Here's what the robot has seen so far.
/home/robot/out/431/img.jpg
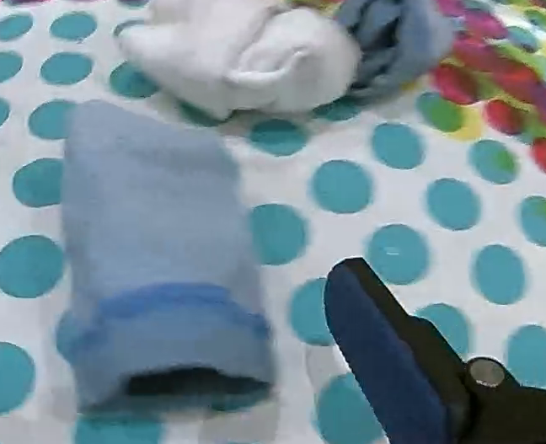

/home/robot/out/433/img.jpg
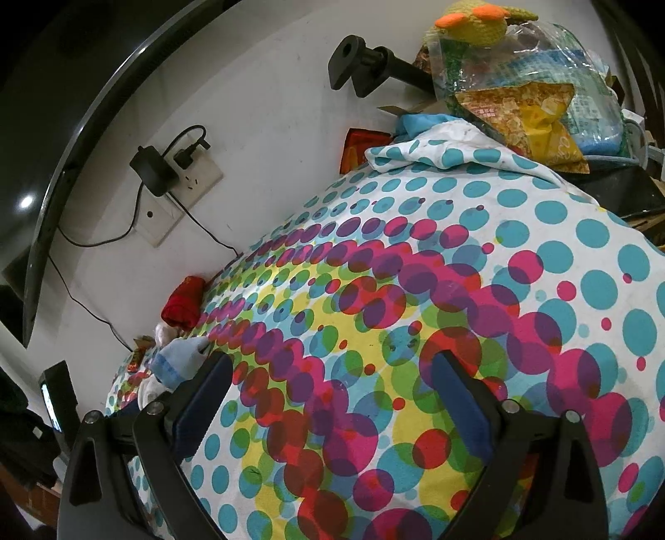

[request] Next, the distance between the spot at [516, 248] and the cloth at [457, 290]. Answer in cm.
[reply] 4.8 cm
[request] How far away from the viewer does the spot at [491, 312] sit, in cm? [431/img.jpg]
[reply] 17.2 cm
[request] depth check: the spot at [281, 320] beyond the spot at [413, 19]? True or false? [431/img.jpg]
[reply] False
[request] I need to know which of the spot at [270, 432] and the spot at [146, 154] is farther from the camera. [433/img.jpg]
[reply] The spot at [146, 154]
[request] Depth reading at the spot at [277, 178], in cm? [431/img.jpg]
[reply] 19.4 cm
